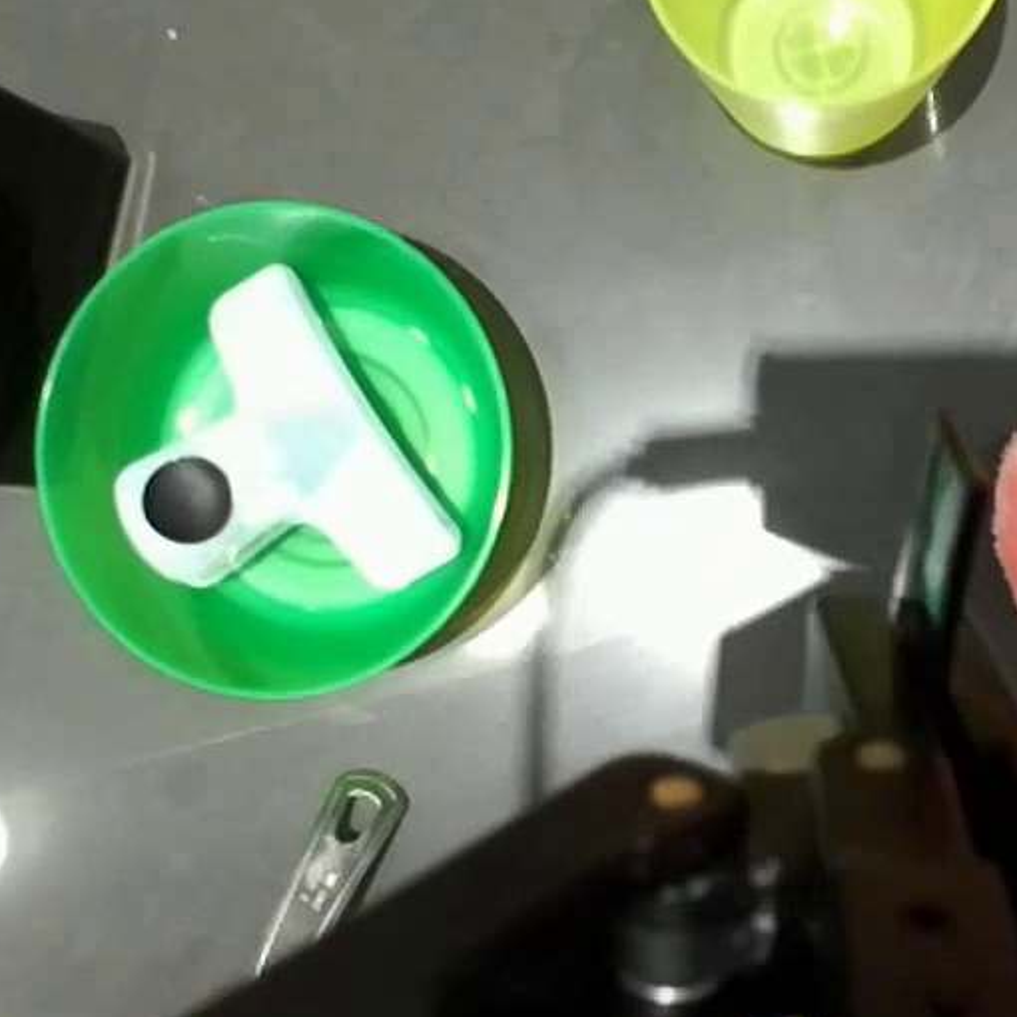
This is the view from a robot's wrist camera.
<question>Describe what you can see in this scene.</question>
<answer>A green bowl holding a white clip-like object with a round black spot sits on a grey surface, with a yellow-green container at the top edge. Below the bowl is a handle with a slot in its end, and dark gripper parts cover the lower right. A bright light casts strong shadows and a white glare across the surface.</answer>
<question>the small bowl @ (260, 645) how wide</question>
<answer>12.9 centimetres</answer>
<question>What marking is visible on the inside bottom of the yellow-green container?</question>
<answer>A circle divided by a cross</answer>
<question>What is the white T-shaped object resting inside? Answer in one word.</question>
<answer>Bowl</answer>
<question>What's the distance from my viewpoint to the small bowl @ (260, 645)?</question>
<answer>38.7 centimetres</answer>
